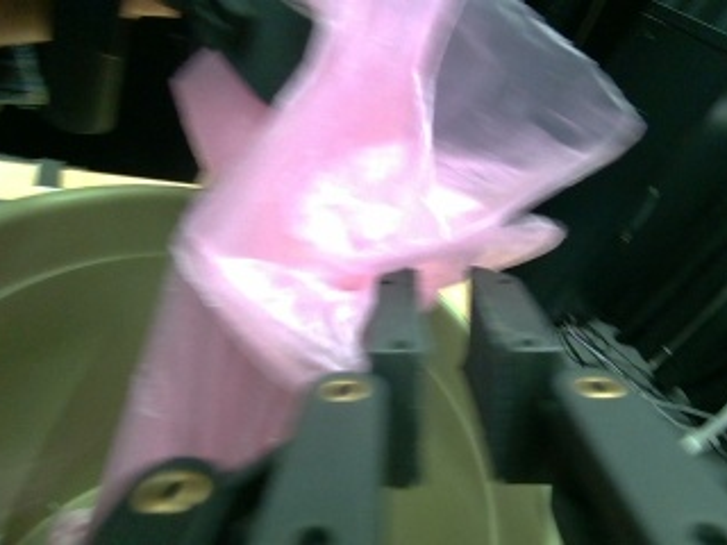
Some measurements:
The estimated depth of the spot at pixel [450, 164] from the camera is 16 centimeters.
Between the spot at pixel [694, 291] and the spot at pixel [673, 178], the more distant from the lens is the spot at pixel [694, 291].
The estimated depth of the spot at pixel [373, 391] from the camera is 7 centimeters.
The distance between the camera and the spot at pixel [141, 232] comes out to 21 centimeters.
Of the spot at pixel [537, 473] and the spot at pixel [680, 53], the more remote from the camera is the spot at pixel [680, 53].
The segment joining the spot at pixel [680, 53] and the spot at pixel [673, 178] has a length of 37 centimeters.
